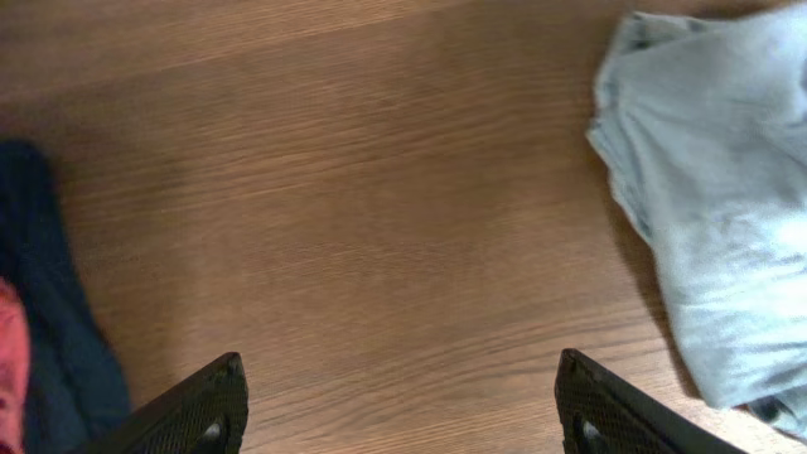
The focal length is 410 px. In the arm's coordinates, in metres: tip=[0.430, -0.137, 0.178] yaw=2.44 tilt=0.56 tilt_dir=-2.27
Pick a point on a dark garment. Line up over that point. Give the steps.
Dark garment: pixel (77, 402)
Where the gripper would land: (403, 306)
Error right in the picture ≈ -0.191 m
Error up in the picture ≈ -0.056 m
Picture right, in the arm's axes = (cos(yaw), sin(yaw)) = (cos(2.44), sin(2.44)) = (-0.764, 0.645)
Picture up, in the arm's axes = (-sin(yaw), cos(yaw)) = (-0.645, -0.764)
Move = error right × picture right + error up × picture up = -0.191 × (-0.764, 0.645) + (-0.056) × (-0.645, -0.764) = (0.182, -0.080) m
Goal = tip + move = (0.430, -0.137) + (0.182, -0.080) = (0.612, -0.217) m
Distance to move = √(0.182² + (-0.080)²) = 0.199 m
Already lined up (within 0.02 m)? 0.199 ≥ 0.02, so no
